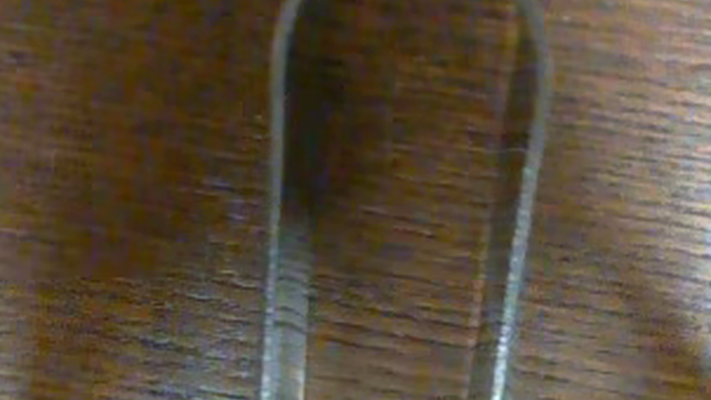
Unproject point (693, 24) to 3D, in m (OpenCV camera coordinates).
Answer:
(0.034, -0.017, 0.074)

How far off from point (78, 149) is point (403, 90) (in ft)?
0.115

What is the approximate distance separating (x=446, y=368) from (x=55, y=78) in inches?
2.11

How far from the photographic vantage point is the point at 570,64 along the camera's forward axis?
77 millimetres

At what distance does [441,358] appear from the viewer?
9.0cm

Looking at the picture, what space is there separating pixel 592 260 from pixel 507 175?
0.014m

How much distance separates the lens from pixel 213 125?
81mm

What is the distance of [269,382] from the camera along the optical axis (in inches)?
3.63

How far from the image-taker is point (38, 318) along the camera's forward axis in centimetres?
9.1

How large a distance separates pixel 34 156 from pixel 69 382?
0.094 ft

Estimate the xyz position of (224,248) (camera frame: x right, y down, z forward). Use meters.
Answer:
(-0.014, 0.005, 0.086)

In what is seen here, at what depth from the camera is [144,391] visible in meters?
0.094

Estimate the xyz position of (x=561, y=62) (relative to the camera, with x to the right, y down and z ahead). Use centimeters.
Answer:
(2.1, -1.4, 7.7)

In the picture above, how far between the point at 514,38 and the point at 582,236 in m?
0.023

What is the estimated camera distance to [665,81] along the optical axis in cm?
7.7

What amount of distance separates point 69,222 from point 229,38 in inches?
1.10

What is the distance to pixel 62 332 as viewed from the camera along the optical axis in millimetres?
91

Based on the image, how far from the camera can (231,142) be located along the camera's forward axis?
8.2 centimetres
